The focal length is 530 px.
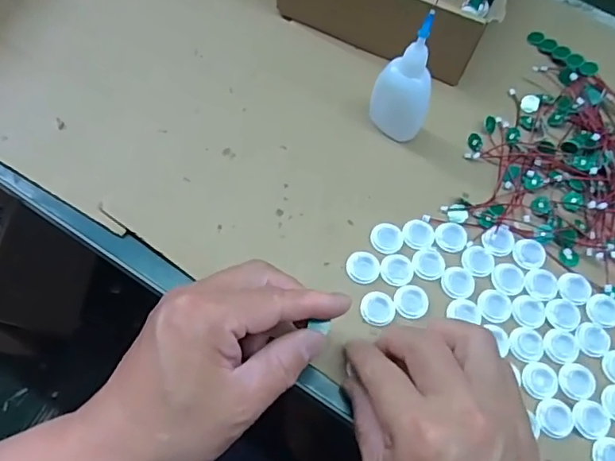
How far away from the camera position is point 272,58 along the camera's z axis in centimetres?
44.1

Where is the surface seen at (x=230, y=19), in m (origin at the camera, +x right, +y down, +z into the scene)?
(-0.066, -0.181, 0.457)

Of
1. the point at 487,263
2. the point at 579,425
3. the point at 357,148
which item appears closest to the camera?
the point at 579,425

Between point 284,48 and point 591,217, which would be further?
point 284,48

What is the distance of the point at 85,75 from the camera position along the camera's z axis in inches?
16.62

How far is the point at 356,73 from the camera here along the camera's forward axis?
0.444 meters

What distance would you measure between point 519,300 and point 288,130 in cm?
20.9

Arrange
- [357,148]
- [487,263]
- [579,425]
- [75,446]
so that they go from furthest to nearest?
1. [357,148]
2. [487,263]
3. [579,425]
4. [75,446]

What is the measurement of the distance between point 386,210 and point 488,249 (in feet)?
0.252

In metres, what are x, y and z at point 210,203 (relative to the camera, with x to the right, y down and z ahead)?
(-0.070, -0.019, 0.382)

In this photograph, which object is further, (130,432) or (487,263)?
(487,263)

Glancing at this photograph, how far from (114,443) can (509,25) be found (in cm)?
45.4

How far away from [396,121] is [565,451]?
0.807 ft

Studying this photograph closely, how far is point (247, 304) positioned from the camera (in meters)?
0.275

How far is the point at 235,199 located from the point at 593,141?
27.9 centimetres

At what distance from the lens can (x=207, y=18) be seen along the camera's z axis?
18.01 inches

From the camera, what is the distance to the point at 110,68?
429mm

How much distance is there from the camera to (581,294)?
1.201 feet

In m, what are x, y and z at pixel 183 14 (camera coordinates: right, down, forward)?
(-0.106, -0.186, 0.458)

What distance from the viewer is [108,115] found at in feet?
1.338

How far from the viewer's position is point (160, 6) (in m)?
0.460

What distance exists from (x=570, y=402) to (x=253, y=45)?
35.6 centimetres

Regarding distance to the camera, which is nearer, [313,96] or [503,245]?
[503,245]
